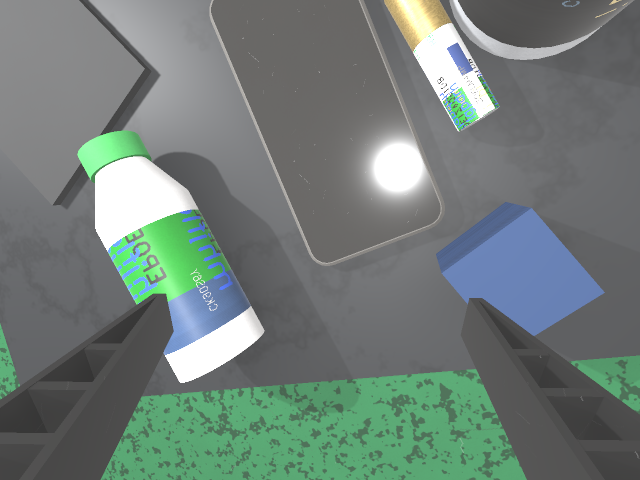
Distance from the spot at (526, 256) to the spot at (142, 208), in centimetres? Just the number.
15.9
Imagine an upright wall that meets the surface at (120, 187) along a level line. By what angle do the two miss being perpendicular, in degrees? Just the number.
33
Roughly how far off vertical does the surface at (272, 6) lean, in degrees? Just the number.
90
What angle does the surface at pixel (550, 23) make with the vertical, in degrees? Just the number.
0
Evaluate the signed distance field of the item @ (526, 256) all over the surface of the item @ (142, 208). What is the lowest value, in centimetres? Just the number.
9.2
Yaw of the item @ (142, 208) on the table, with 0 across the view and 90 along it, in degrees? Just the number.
61
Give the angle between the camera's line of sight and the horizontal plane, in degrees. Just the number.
73
